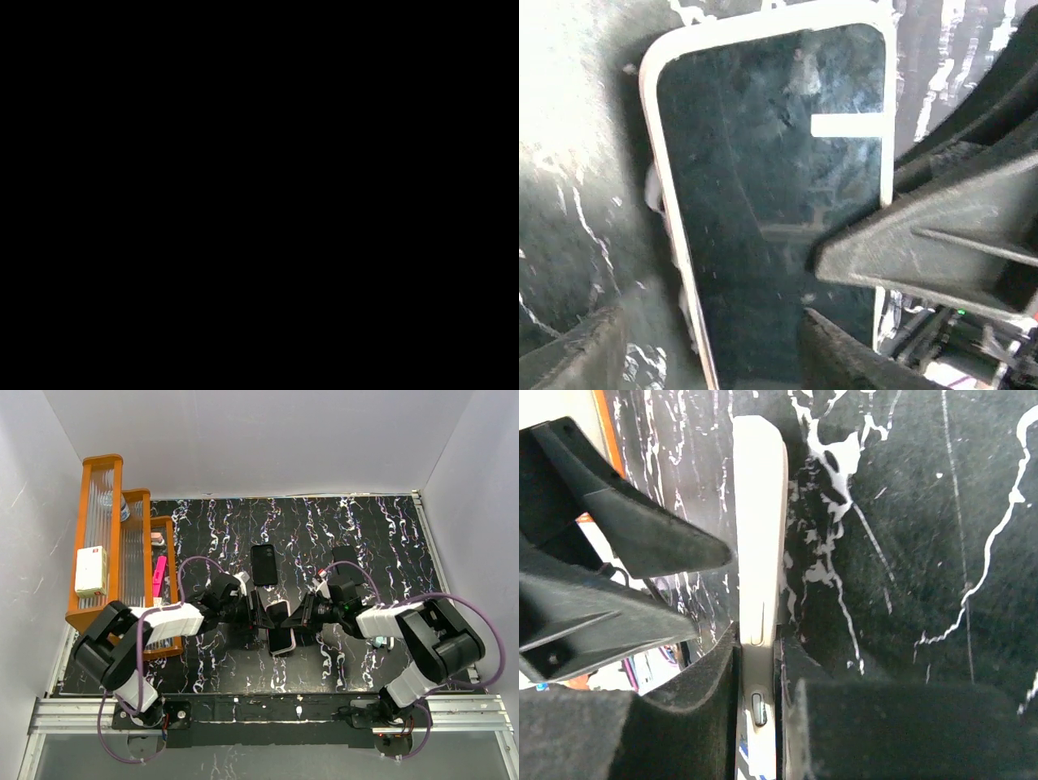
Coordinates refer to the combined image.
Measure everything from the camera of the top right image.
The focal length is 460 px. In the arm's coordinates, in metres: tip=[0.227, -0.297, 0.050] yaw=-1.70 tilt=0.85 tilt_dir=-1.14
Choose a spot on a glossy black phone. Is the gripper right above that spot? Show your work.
Glossy black phone: pixel (774, 192)
Where the gripper would land: (655, 282)
Error right in the picture ≈ 0.027 m
Error up in the picture ≈ 0.036 m
Picture right, in the arm's axes = (cos(yaw), sin(yaw)) = (cos(-1.70), sin(-1.70)) = (-0.129, -0.992)
Picture up, in the arm's axes = (-sin(yaw), cos(yaw)) = (0.992, -0.129)
Move = error right × picture right + error up × picture up = 0.027 × (-0.129, -0.992) + 0.036 × (0.992, -0.129) = (0.032, -0.031) m
New position = tip + move = (0.227, -0.297) + (0.032, -0.031) = (0.259, -0.328) m
Distance to move = √(0.032² + (-0.031)²) = 0.045 m
Lined up (within 0.02 m)? 0.045 ≥ 0.02, so no
